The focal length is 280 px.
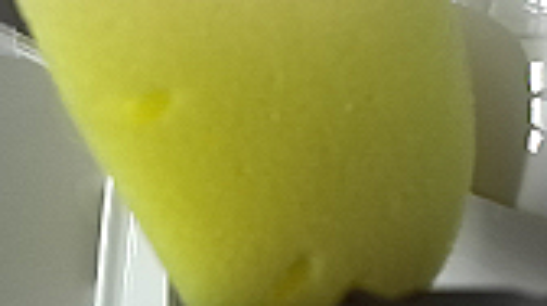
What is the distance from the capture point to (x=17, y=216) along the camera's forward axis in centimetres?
24.5

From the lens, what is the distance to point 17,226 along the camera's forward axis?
245mm

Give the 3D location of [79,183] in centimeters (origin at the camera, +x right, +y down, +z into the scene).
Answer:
(-17.5, 2.7, 26.7)

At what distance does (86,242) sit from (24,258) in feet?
0.154

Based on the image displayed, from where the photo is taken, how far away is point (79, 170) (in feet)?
0.874

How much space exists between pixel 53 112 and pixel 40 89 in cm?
2.2

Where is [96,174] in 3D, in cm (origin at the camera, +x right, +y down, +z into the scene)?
(-16.4, 1.8, 27.3)

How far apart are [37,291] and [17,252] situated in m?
0.040

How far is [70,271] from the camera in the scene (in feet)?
0.868

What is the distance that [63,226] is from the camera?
261 mm

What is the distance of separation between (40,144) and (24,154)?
14 mm

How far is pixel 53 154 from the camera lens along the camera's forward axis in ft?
0.843

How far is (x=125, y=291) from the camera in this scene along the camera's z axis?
0.265m

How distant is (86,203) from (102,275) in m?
0.069

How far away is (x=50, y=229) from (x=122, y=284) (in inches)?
3.23

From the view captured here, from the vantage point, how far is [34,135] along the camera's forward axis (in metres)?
0.250

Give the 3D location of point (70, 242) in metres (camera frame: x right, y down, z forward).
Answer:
(-0.183, 0.081, 0.264)

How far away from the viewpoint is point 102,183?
0.900 feet
